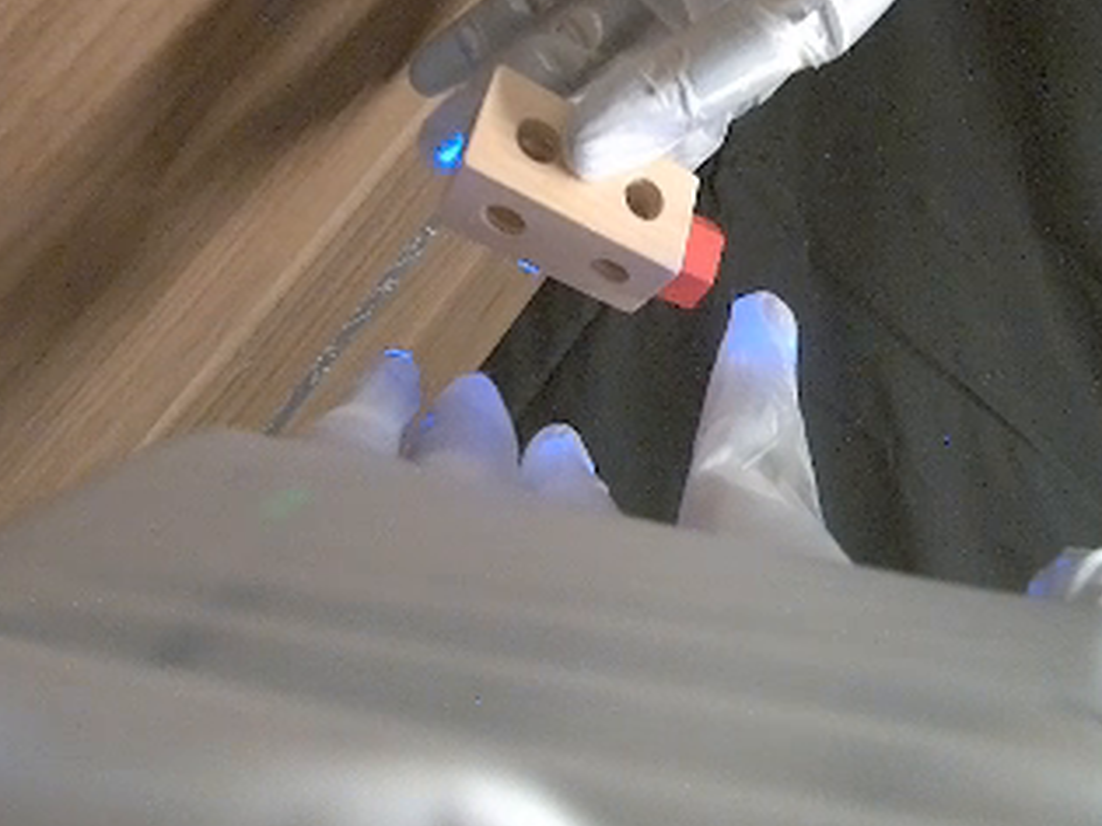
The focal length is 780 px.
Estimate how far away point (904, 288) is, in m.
0.738
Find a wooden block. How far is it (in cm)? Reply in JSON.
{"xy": [599, 232], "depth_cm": 19.6}
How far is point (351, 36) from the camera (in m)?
0.268
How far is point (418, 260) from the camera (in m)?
0.427
